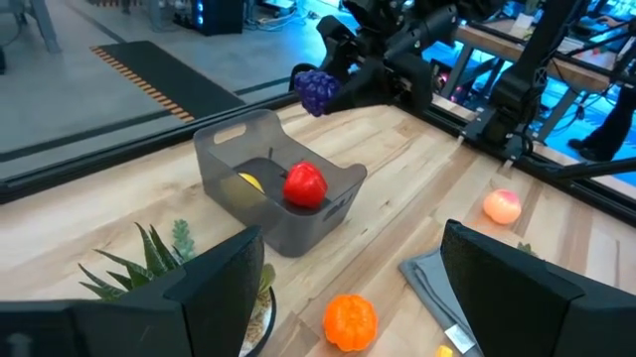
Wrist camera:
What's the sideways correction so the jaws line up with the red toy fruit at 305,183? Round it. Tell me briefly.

Maybe 0.03 meters left.

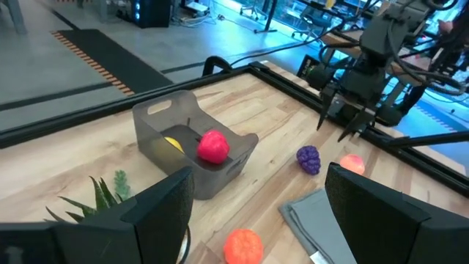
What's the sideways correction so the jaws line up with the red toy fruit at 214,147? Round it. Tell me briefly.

Maybe 0.05 meters left.

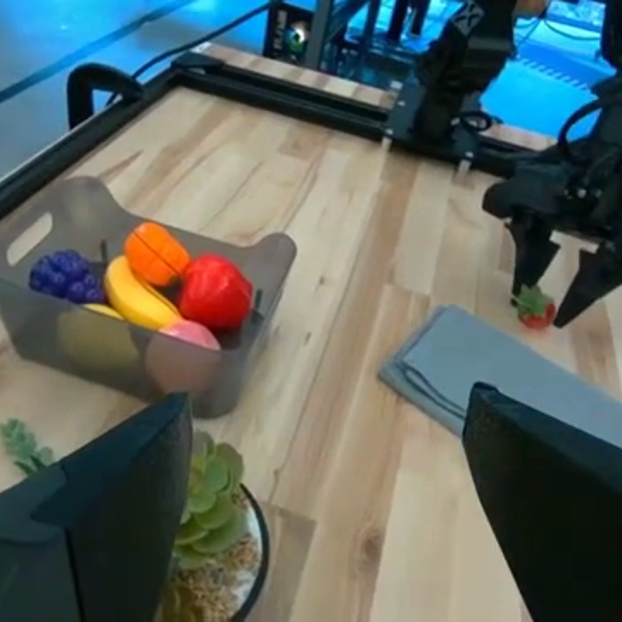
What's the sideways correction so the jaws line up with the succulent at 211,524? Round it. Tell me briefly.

Maybe 0.04 meters left.

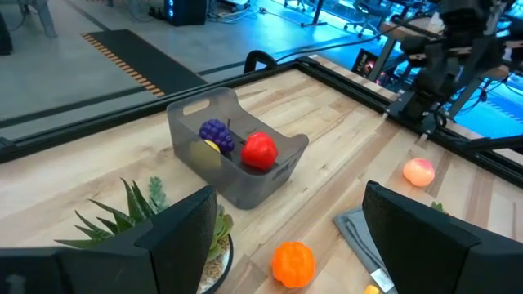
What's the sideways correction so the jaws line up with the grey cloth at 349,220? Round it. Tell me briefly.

Maybe 0.12 meters right.

